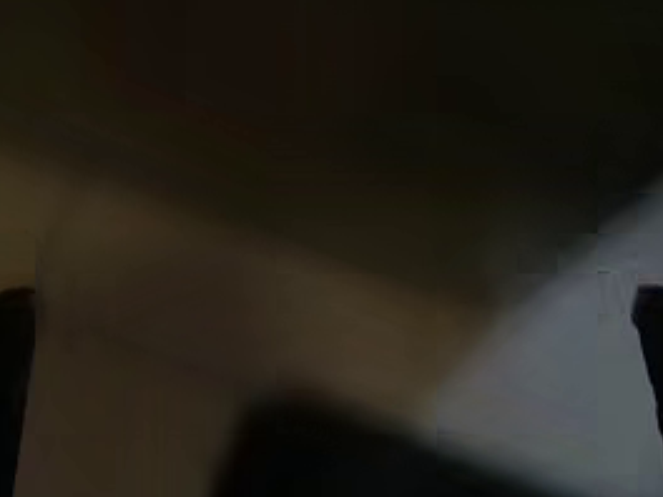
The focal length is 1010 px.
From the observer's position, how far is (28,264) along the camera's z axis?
782 mm

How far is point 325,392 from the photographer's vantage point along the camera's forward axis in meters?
0.747

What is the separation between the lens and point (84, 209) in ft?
2.598

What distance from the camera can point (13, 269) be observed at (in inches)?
30.75

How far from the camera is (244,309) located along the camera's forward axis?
30.30 inches

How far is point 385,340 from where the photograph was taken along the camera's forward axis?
0.755 metres
